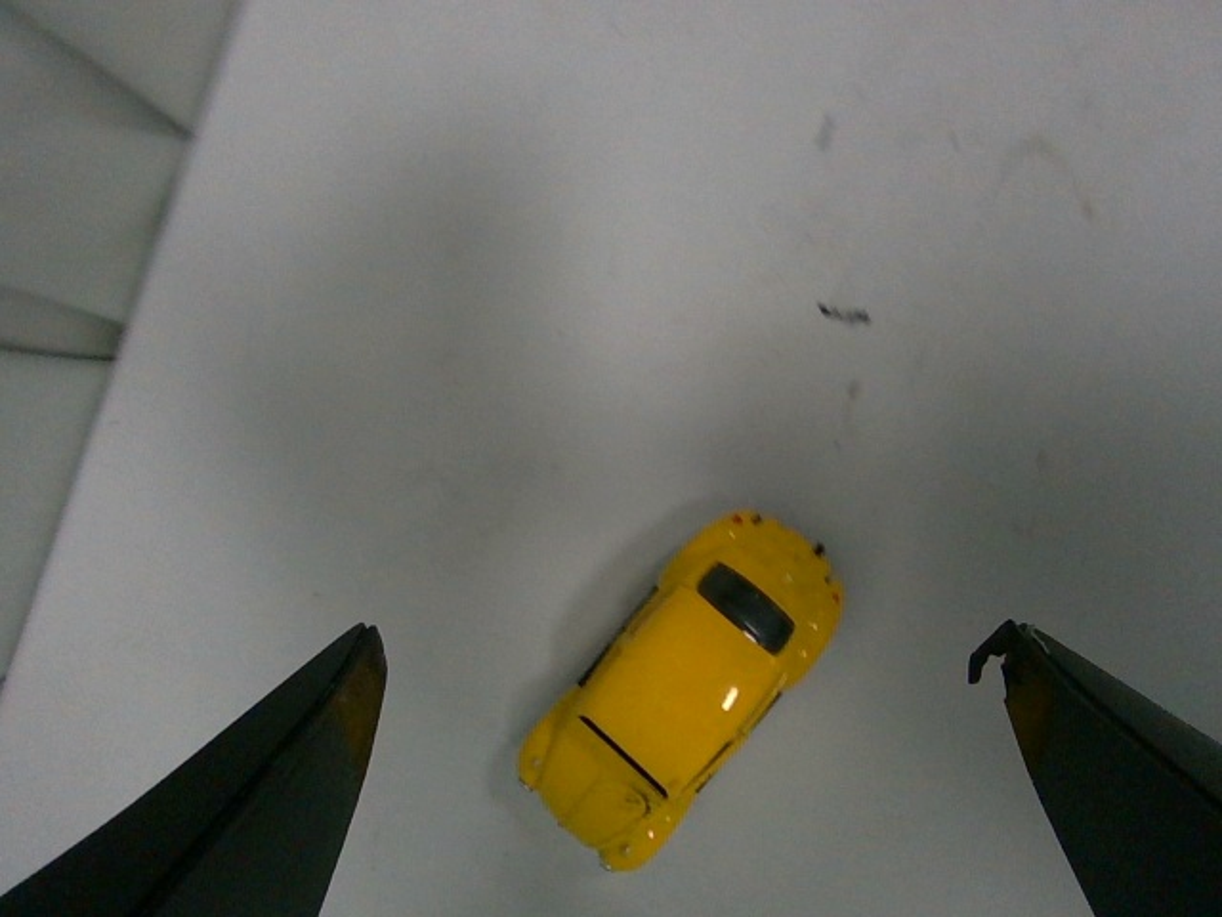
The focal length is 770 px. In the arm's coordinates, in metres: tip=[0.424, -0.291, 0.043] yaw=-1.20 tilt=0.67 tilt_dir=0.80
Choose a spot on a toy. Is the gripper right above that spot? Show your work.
Toy: at (686, 690)
Going straight down, the gripper lands at: (754, 584)
Offset right in the image ≈ -0.015 m
Offset up in the image ≈ -0.025 m
Image right, in the arm's axes = (cos(yaw), sin(yaw)) = (cos(-1.20), sin(-1.20)) = (0.362, -0.932)
Image up, in the arm's axes = (-sin(yaw), cos(yaw)) = (0.932, 0.362)
Move = offset right · image right + offset up · image up = -0.015 · (0.362, -0.932) + (-0.025) · (0.932, 0.362) = (-0.029, 0.005) m
Goal = tip + move = (0.424, -0.291) + (-0.029, 0.005) = (0.395, -0.286) m
Distance to move = √((-0.029)² + 0.005²) = 0.029 m
Lined up (within 0.02 m)? 0.029 ≥ 0.02, so no
